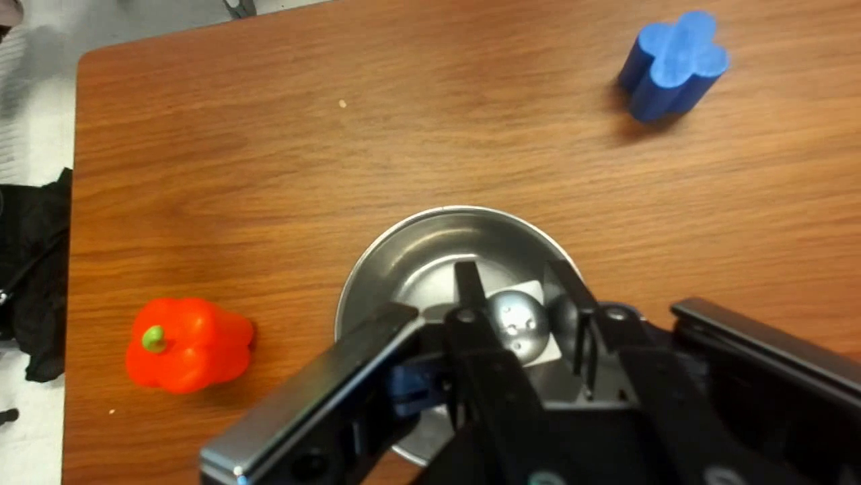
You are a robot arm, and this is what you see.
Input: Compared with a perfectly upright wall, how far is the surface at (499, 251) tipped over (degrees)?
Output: 21
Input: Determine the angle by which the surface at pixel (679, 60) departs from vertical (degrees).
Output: 89
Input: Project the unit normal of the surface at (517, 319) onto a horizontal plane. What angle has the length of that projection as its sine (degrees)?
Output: 21
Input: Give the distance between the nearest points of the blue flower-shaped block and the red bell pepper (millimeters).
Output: 241
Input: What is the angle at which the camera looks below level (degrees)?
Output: 78
